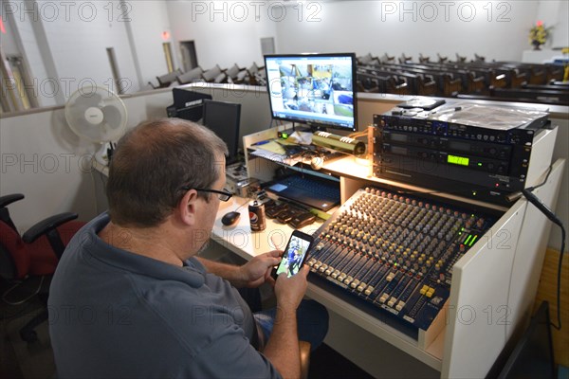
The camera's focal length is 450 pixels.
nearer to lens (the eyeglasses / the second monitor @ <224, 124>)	the eyeglasses
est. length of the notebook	0.3 m
